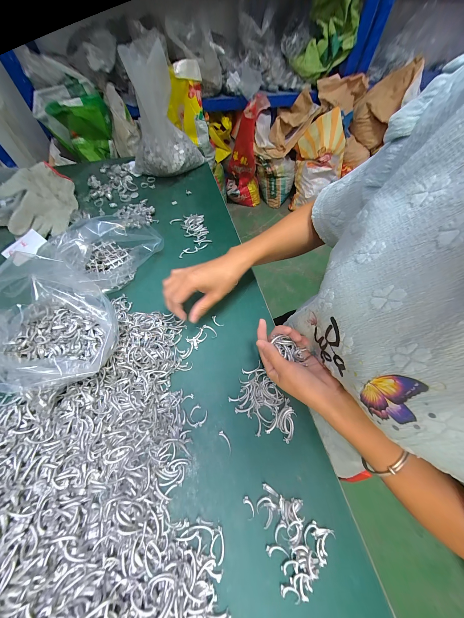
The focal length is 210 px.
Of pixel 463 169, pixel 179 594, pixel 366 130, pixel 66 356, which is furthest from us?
pixel 366 130

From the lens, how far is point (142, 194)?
1.769 feet

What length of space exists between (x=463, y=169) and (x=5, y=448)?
52.8 cm

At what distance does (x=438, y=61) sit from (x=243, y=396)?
2.92 metres

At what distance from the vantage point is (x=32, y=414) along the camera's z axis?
284 millimetres

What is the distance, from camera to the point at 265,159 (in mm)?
1515

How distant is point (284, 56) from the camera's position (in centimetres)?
134.1

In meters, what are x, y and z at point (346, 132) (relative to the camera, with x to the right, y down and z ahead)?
(0.763, -1.170, 1.397)

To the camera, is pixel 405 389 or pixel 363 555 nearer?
pixel 405 389

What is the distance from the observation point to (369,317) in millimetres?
183

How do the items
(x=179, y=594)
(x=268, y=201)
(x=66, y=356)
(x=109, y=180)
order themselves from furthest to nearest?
(x=268, y=201) > (x=109, y=180) > (x=66, y=356) > (x=179, y=594)

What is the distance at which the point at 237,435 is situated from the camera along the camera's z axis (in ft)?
0.93

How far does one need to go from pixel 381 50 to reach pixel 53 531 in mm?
2481

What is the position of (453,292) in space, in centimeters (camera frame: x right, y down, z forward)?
(15.4, -1.1, 14.3)

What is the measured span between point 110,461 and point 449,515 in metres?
0.37

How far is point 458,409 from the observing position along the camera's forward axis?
0.14m

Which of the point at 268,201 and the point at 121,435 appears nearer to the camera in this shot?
the point at 121,435

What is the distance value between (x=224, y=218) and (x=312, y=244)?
22.6 cm

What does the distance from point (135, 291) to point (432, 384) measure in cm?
41.8

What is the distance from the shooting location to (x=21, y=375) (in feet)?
0.91

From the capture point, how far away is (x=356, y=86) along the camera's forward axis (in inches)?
54.33

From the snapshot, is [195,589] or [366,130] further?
[366,130]

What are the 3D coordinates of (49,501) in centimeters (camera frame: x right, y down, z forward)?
(-20.2, 21.4, 23.2)
